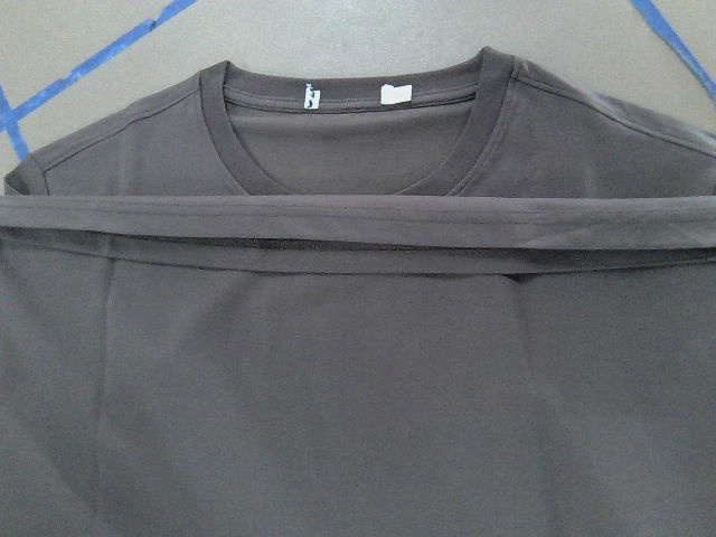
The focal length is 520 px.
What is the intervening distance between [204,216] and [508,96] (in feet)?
0.664

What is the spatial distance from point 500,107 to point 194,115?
197mm

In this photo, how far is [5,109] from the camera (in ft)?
1.215

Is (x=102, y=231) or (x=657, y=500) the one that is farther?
(x=102, y=231)

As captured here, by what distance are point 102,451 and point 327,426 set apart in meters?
0.146

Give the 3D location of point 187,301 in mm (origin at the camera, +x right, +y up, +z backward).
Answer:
(-109, -22, -329)

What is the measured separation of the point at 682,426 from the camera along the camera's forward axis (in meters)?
0.275

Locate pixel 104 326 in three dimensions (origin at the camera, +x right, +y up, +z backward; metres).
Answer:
(-0.165, -0.038, -0.335)

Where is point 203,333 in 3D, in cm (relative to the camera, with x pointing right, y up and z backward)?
(-9.8, -4.2, -32.4)

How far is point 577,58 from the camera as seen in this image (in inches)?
12.18

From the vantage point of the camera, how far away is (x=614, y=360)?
0.935 feet

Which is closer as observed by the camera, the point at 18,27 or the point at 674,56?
the point at 674,56

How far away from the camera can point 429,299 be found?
0.305m

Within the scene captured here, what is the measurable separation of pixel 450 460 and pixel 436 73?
23.2cm

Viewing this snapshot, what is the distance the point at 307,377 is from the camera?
310 mm

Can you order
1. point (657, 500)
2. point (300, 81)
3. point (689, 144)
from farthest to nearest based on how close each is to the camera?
point (300, 81) > point (689, 144) > point (657, 500)

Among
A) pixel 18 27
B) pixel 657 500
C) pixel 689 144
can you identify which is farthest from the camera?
pixel 18 27

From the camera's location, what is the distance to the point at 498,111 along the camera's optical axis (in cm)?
31.3

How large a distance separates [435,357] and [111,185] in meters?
0.241

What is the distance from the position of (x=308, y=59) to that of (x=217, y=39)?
66mm

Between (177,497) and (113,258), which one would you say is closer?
(177,497)

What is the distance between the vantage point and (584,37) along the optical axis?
12.22 inches

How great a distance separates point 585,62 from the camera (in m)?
0.308
